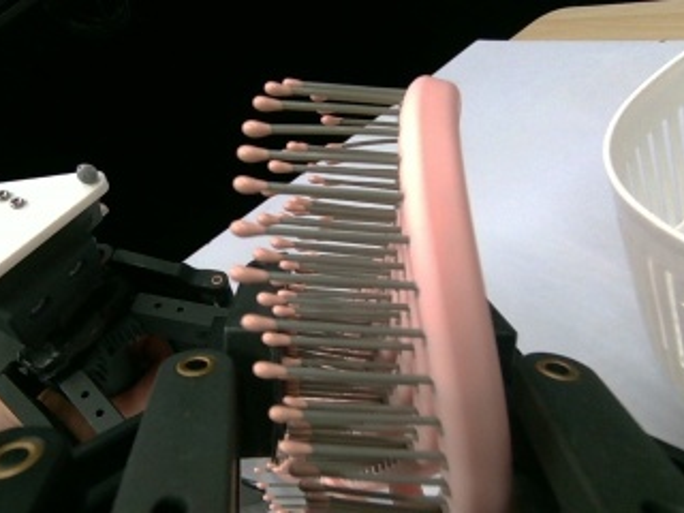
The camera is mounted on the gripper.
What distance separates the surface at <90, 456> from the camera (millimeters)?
Around 63 millimeters.
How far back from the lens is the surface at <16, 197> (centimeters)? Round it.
Around 15 centimeters.
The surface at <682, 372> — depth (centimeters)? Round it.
Around 17 centimeters.
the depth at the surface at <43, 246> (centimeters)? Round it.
Around 16 centimeters.
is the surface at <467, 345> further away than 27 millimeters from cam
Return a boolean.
True
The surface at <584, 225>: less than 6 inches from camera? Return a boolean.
False
